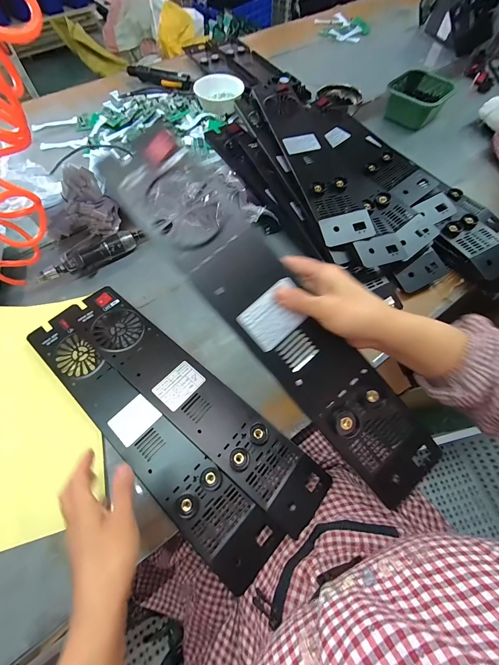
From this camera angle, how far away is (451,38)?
3.437ft

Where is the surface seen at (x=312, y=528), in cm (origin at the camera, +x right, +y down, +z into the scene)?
(8.1, 25.3, 36.4)

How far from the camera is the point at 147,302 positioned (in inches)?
21.03

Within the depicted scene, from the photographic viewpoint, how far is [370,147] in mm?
662

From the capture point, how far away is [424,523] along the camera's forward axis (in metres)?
0.393

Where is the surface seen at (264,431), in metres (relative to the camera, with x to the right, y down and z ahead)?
(0.022, 0.148, 0.420)

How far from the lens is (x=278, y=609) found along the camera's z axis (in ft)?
1.042

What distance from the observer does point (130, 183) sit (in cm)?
29.3

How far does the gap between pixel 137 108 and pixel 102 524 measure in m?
0.956

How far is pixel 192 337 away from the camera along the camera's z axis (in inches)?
20.04

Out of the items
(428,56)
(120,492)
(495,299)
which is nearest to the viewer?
(120,492)

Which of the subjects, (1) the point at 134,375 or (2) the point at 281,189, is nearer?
(1) the point at 134,375

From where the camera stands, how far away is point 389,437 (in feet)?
1.062

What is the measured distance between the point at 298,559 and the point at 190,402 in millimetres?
246

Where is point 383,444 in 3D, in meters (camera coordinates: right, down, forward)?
(0.155, 0.129, 0.326)

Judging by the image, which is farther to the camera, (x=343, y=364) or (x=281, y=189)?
(x=281, y=189)

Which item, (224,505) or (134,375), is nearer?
(224,505)

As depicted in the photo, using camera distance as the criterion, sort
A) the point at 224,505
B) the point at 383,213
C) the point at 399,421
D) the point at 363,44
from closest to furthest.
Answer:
the point at 399,421
the point at 224,505
the point at 383,213
the point at 363,44

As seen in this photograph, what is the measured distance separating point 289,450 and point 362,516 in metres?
0.122

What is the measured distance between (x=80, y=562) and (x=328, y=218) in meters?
0.575

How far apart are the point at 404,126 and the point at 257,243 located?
85.2 cm

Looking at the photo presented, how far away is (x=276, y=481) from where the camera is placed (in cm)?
39.6

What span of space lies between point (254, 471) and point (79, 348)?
34.5 centimetres
